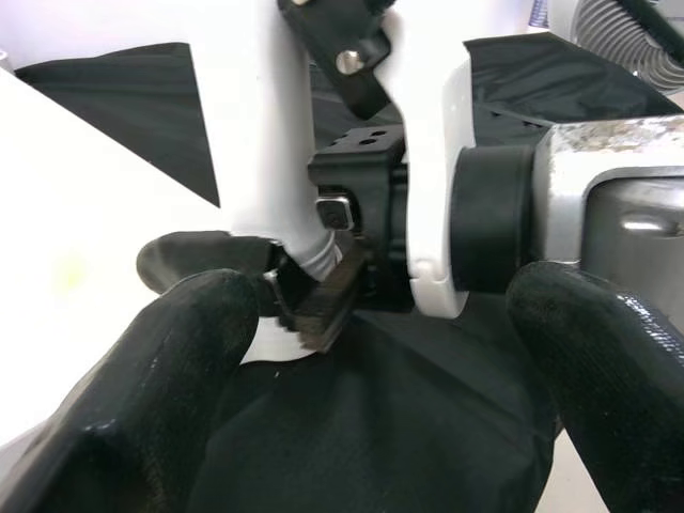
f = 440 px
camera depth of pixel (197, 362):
7.0 cm
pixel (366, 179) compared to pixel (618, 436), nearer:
pixel (618, 436)
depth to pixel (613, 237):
10.1 cm
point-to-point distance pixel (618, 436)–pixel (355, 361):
13.0 cm
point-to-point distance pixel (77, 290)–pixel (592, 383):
20.2 cm
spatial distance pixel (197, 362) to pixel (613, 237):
9.4 cm
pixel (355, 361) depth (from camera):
18.7 cm
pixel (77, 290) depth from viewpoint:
19.4 cm
